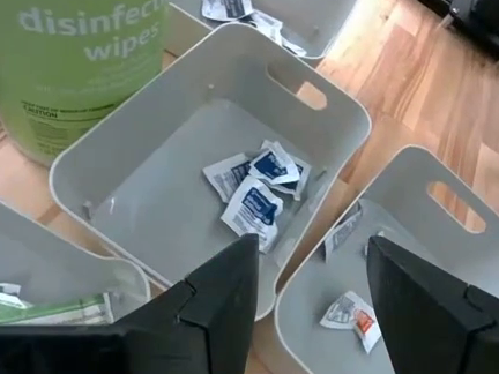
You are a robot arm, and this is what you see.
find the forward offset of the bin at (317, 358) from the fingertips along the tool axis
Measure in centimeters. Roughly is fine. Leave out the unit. 12
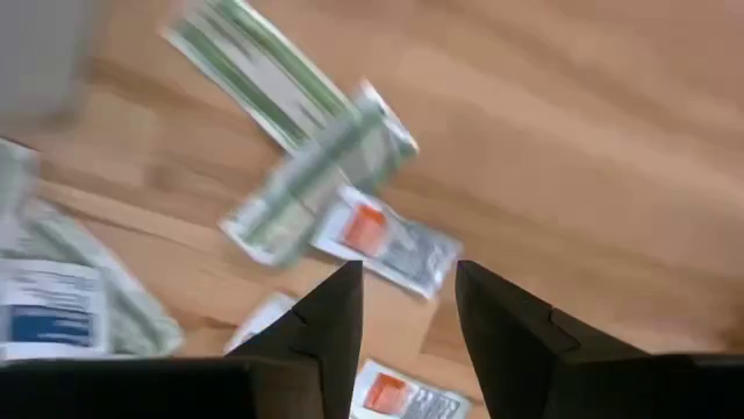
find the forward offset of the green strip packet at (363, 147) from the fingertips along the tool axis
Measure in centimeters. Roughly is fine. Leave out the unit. 7
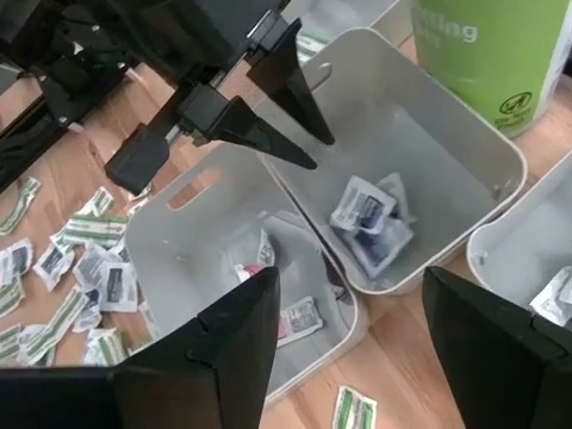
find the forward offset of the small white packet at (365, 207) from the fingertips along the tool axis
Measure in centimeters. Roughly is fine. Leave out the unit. 22
